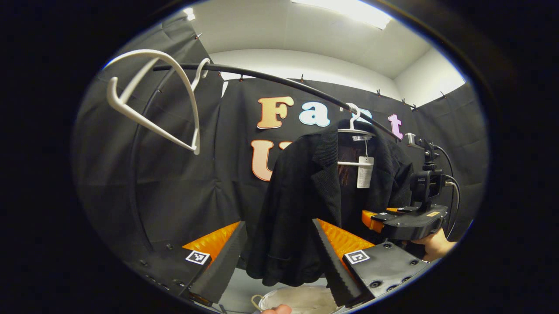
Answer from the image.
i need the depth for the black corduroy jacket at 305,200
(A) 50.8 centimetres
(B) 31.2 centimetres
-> (B)
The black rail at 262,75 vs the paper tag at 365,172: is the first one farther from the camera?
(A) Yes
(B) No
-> (B)
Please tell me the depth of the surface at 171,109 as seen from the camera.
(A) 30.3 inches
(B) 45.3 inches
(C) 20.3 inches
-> (C)
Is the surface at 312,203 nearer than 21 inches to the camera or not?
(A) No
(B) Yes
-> (B)
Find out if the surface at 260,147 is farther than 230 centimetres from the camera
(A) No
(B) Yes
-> (A)
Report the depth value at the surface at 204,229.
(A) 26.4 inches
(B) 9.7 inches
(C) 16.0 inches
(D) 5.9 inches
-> (A)
